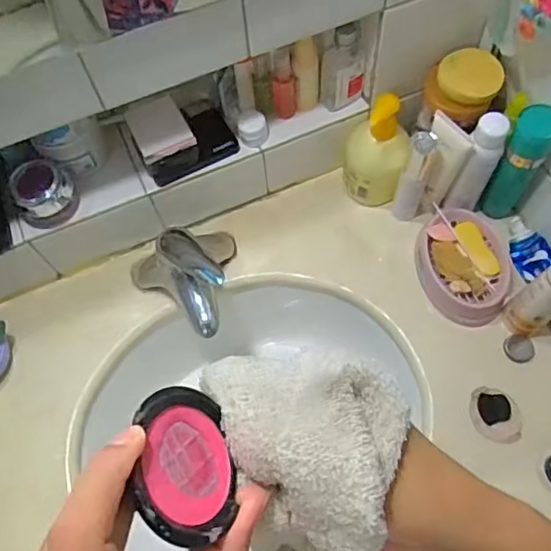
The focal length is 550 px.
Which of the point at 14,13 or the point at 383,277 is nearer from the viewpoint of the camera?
the point at 383,277

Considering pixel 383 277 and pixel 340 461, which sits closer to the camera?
pixel 340 461

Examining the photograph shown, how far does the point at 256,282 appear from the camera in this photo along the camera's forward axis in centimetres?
71.9

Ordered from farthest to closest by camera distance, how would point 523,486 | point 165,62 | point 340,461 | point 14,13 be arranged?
point 14,13 → point 523,486 → point 165,62 → point 340,461

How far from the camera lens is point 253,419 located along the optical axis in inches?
10.11

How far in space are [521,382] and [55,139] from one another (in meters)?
0.601

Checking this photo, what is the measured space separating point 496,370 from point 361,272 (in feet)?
0.674

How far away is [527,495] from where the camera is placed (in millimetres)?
607

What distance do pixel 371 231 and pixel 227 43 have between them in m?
0.327

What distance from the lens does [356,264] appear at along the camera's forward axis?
73.2 centimetres

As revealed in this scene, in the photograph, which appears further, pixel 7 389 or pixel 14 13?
pixel 14 13

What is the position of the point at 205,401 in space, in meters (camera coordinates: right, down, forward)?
(-0.033, 0.059, 0.258)

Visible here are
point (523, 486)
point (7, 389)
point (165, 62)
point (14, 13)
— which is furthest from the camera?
point (14, 13)

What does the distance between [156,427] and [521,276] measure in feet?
1.940

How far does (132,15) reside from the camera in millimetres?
901

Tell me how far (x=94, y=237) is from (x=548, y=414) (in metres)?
0.849

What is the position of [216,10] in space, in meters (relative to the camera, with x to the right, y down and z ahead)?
(-0.053, -0.239, 0.499)

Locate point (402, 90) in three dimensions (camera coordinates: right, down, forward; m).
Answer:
(0.159, -0.232, 0.691)

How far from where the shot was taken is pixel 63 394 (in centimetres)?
68.0

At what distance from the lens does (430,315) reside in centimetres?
68.6

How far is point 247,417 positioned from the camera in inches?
10.19

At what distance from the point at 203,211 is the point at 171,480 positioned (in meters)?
0.560

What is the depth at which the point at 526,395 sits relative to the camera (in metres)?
0.643
